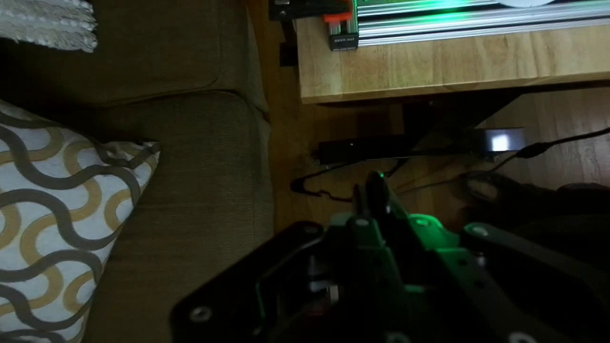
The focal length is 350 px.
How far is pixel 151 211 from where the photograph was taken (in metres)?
0.753

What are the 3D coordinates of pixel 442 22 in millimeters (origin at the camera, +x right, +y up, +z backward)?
(172, 193, -449)

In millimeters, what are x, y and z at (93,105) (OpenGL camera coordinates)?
(-504, 157, -824)

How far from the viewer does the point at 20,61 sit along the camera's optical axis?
83.9 centimetres

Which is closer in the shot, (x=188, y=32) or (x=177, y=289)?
(x=177, y=289)

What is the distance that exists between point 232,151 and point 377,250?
2.299 feet

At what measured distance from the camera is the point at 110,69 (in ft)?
2.655

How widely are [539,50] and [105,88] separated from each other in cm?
84.8

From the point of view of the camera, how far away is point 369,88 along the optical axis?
0.478 metres

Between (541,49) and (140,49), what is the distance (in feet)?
2.573

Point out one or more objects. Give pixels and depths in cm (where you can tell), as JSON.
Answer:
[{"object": "wooden bench", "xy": [405, 72], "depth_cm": 47.5}, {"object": "metal profile", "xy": [477, 23], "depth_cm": 44.7}, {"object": "black clothes hanger", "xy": [299, 185]}]

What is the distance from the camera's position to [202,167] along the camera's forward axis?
0.763 m

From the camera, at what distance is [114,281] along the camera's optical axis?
740mm

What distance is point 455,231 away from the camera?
115.3cm

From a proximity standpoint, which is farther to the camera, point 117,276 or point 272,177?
point 272,177

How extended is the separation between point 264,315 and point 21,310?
750mm

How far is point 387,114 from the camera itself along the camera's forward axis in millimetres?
1217
